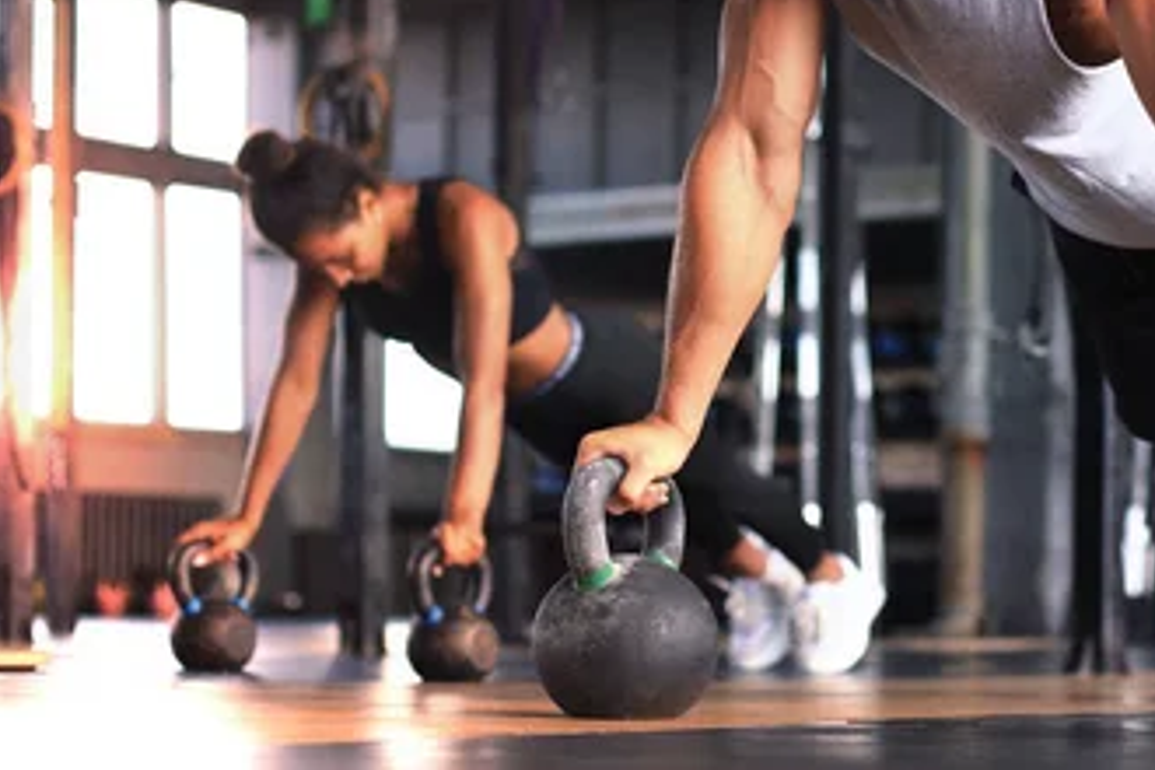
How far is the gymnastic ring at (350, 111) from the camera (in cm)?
466.4
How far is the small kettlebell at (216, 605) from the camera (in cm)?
414.1
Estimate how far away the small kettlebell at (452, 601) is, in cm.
365.0
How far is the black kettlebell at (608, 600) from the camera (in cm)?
224.8
